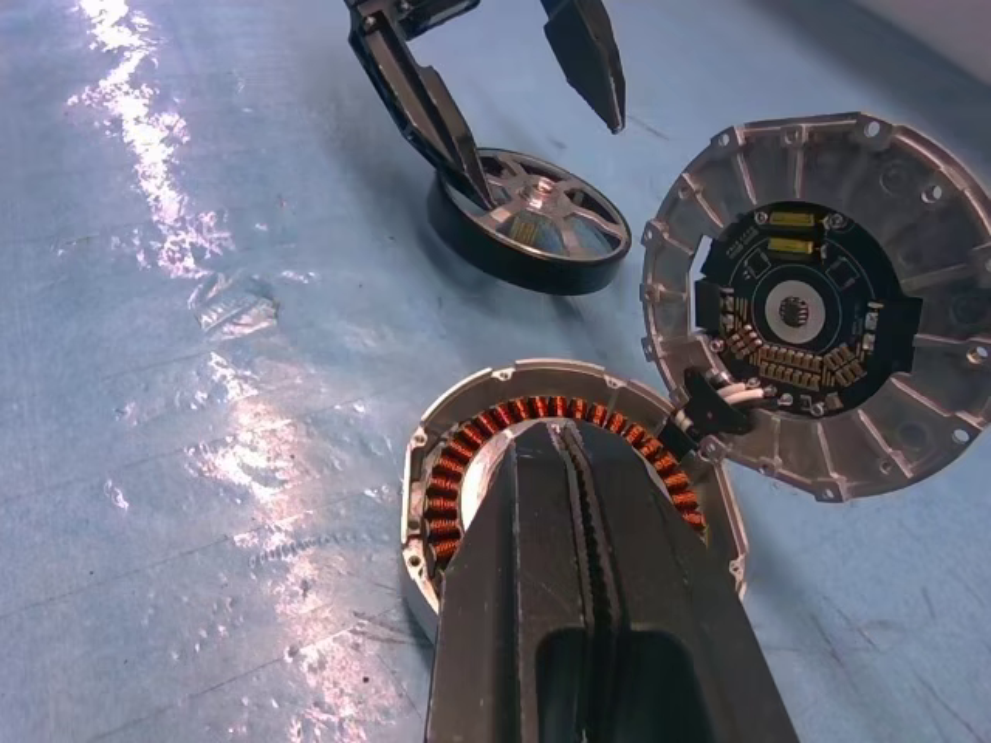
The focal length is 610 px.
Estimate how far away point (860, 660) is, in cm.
18.2
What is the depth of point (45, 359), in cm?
19.9
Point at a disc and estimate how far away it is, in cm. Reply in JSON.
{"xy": [816, 263], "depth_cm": 14.1}
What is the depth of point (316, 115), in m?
0.300
